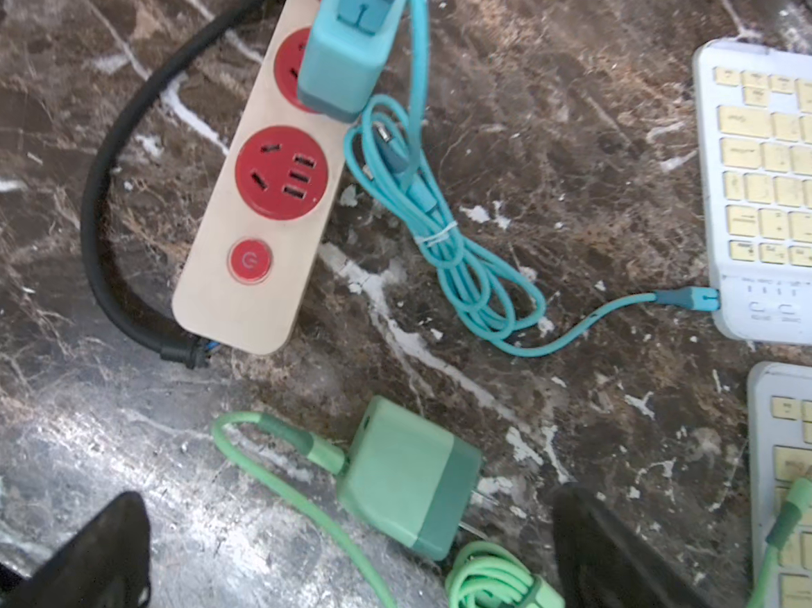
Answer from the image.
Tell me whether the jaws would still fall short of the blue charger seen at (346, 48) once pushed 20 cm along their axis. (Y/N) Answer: N
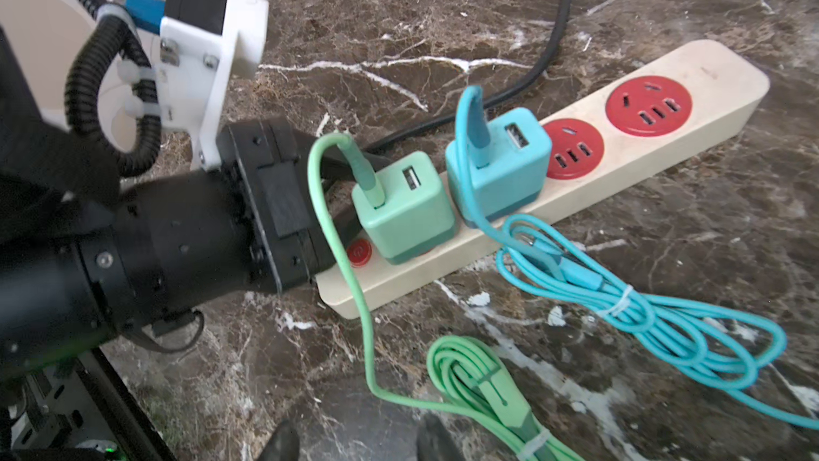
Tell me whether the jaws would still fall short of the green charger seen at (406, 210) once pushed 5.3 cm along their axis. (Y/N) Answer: Y
